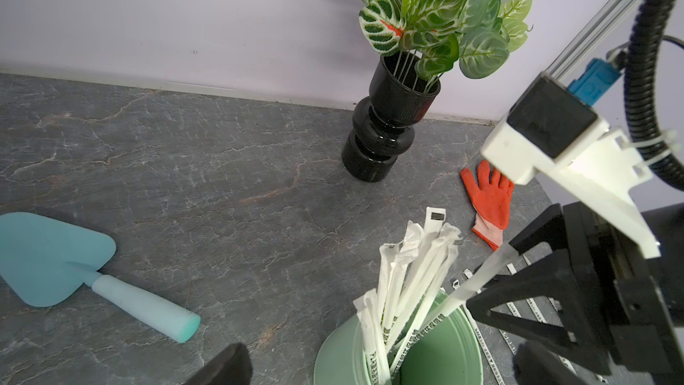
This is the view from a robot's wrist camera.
Input: Would a robot that believes the mint-green cup seen at (446, 356) is further left than the teal trowel seen at (53, 249) in this view be mistaken?
Output: yes
Input: To centre the mint-green cup seen at (446, 356) in the shot, which way should the camera pan, right or left?
Output: right
Input: With respect to the teal trowel seen at (53, 249), does a leftward slide of the gripper in the camera image move it away from it or toward it?
Output: toward it
